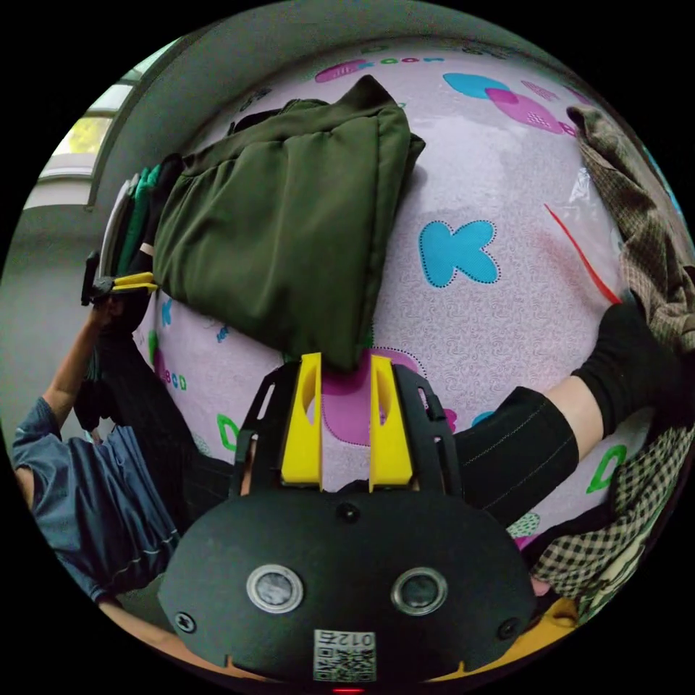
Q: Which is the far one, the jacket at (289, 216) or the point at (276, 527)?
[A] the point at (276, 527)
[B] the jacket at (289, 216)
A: [B]
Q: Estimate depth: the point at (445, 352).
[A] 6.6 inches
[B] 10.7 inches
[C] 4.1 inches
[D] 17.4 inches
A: [A]
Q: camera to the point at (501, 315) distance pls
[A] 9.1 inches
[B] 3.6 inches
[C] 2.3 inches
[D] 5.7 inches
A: [D]
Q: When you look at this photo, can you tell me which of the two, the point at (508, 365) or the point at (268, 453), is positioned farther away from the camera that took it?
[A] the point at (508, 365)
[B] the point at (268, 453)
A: [A]
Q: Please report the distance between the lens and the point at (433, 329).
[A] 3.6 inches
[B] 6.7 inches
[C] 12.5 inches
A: [B]
